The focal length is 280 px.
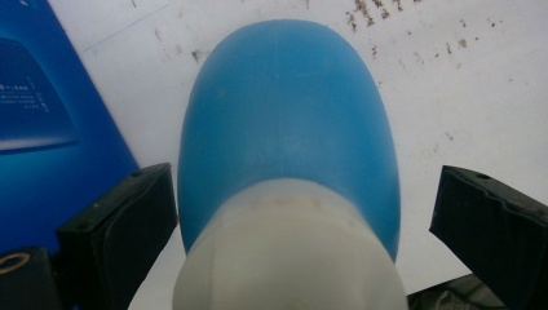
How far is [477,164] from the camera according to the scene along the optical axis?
21.9 centimetres

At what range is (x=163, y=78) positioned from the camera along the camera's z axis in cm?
21.5

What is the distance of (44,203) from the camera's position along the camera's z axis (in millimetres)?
145

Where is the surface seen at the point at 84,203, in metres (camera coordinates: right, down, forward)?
(-0.114, 0.030, 0.169)

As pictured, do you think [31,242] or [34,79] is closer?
[31,242]

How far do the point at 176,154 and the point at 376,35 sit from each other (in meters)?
0.178

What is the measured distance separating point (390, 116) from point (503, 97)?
0.084 metres

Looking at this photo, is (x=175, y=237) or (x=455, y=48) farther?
(x=175, y=237)

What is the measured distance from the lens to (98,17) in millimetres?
208

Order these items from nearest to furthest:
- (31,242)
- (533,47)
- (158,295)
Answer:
(31,242), (533,47), (158,295)

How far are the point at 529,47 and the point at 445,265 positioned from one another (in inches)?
7.11

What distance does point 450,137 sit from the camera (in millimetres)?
216

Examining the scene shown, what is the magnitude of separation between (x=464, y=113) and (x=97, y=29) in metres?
0.285

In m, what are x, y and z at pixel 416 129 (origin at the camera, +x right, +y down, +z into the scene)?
(0.111, -0.019, 0.215)

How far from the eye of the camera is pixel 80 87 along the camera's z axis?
0.656 ft

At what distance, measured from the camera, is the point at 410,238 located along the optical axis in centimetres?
23.4

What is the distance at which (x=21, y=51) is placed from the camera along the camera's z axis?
165 mm
